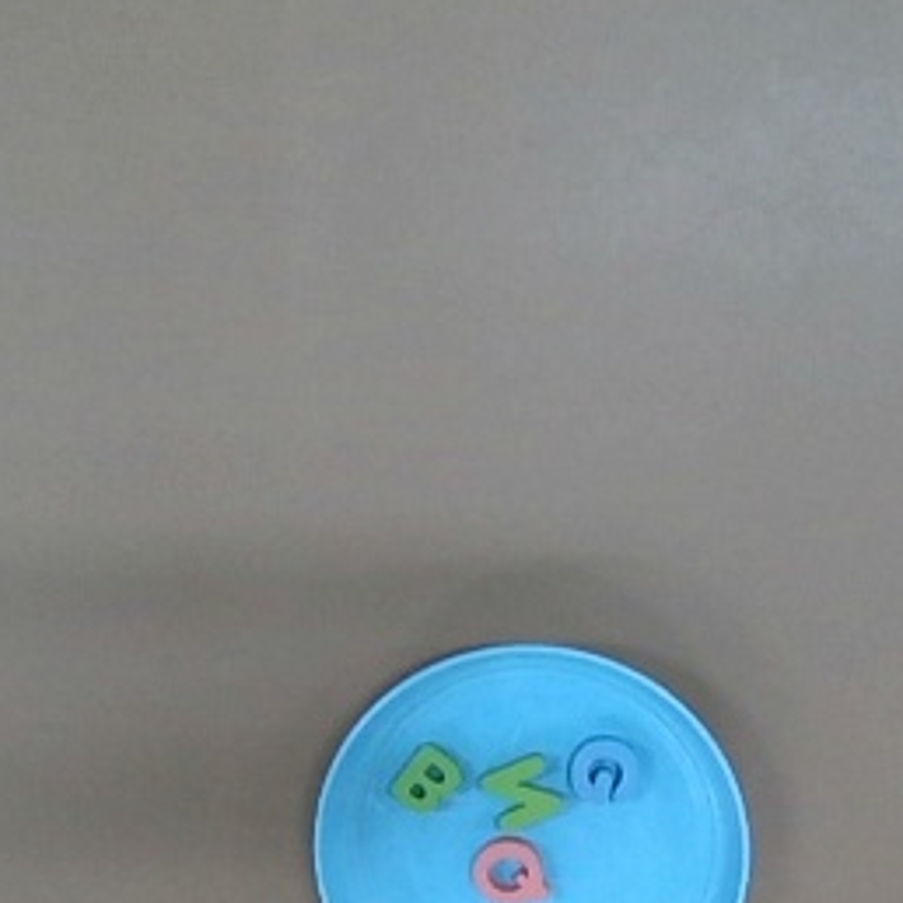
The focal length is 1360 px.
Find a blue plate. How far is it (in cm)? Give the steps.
Location: (530, 813)
Edges: (316, 848), (747, 848)
Span in the image = 747 − 316 = 431 px
Real span ≈ 19.6 cm
Depth = focal length × real span ÷ span in the image = 1360 × 19.6 ÷ 431 = 61.8 cm
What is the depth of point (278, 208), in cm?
58.3
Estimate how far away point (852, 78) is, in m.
0.562
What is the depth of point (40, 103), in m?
0.578
